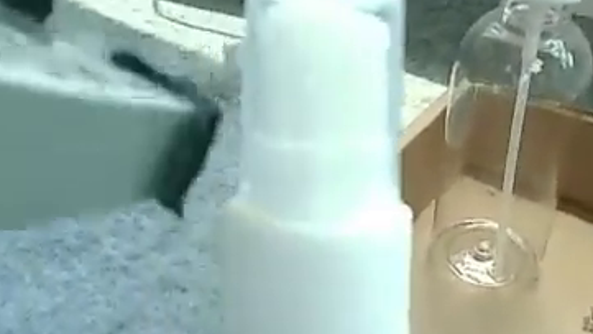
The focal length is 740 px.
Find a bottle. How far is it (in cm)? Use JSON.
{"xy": [526, 58], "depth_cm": 20.8}
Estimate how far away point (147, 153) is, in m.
0.12
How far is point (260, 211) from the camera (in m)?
0.08
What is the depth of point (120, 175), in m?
0.12
